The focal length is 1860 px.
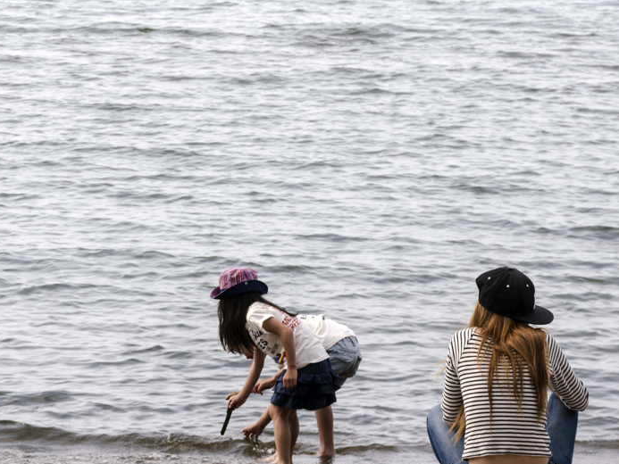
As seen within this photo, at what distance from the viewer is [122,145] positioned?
30.1 meters

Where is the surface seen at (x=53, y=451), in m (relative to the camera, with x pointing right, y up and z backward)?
(-1.73, -1.49, -12.53)

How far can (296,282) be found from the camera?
19.9 m

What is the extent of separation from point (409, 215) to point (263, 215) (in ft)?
6.32

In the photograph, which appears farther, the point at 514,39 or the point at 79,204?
the point at 514,39

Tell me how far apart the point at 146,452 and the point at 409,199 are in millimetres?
13569

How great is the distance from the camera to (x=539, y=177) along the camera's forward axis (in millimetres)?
27666

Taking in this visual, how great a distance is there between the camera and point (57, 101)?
115 feet

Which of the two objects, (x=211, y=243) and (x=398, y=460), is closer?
(x=398, y=460)

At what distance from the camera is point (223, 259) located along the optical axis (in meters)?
21.1

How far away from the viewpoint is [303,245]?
22.1 metres

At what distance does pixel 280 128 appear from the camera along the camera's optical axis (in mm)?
32340

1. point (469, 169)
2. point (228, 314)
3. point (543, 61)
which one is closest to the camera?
point (228, 314)

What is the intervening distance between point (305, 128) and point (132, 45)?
11742mm

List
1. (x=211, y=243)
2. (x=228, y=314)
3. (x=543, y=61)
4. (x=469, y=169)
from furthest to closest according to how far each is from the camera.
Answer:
1. (x=543, y=61)
2. (x=469, y=169)
3. (x=211, y=243)
4. (x=228, y=314)

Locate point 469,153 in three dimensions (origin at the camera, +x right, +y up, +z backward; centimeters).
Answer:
(257, 126, -2991)

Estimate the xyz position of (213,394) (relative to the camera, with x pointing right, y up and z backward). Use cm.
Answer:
(-75, -127, -1441)

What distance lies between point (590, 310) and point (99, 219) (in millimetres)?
7663

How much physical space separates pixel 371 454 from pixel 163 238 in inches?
396

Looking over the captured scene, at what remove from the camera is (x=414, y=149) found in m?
30.3

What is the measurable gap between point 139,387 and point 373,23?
3195cm

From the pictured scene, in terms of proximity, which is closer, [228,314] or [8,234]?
[228,314]

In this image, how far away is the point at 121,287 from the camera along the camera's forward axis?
1932 centimetres
